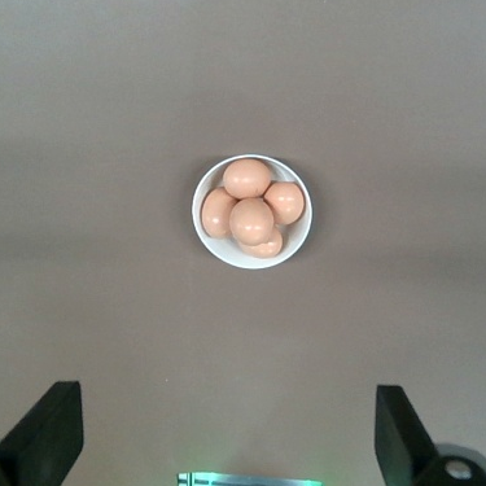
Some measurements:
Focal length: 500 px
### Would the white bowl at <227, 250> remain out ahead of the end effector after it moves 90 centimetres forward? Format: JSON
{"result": false}

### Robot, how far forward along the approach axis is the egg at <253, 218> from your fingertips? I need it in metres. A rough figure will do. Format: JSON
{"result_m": 0.32}

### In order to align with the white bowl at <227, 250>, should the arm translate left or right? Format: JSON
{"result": "left"}

